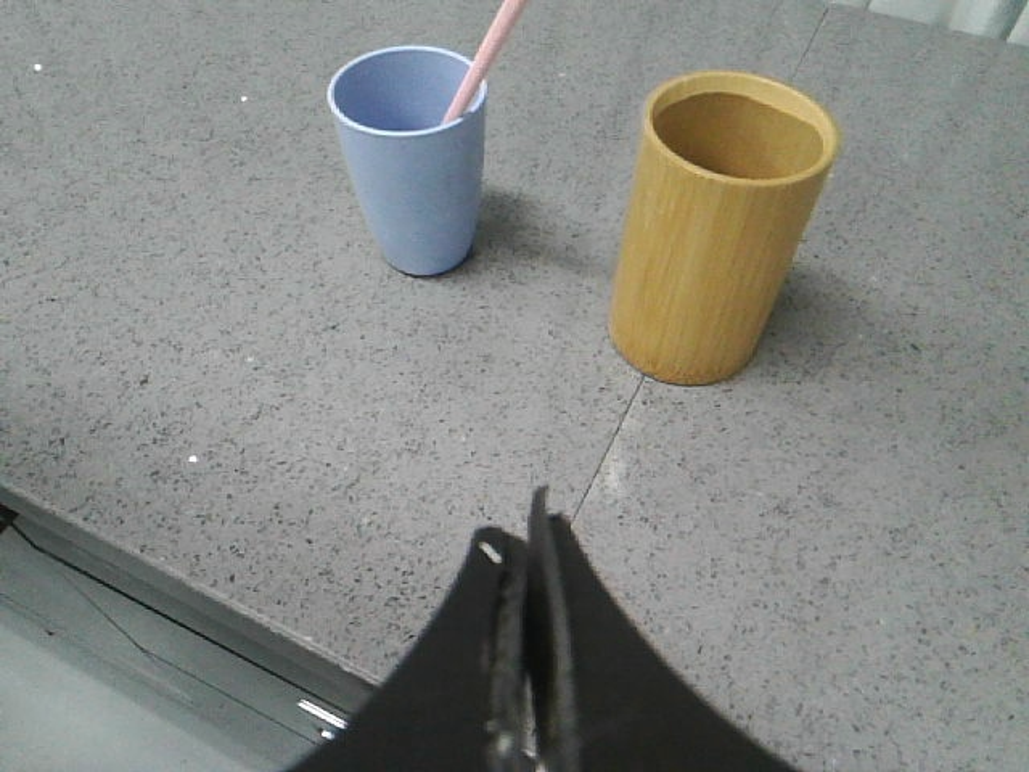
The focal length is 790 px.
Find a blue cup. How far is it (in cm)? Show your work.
Position in the image: (415, 168)
Opposite edges: (393, 47), (456, 265)
Apparent span = sqrt((456 - 393)^2 + (265 - 47)^2) = 227 px
Real span: about 11.9 cm
Distance from the camera = focal length * real span / apparent span = 790 * 11.9 / 227 = 41.4 cm
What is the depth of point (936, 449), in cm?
38.9
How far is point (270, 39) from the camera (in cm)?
62.9
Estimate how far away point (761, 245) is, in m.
0.335
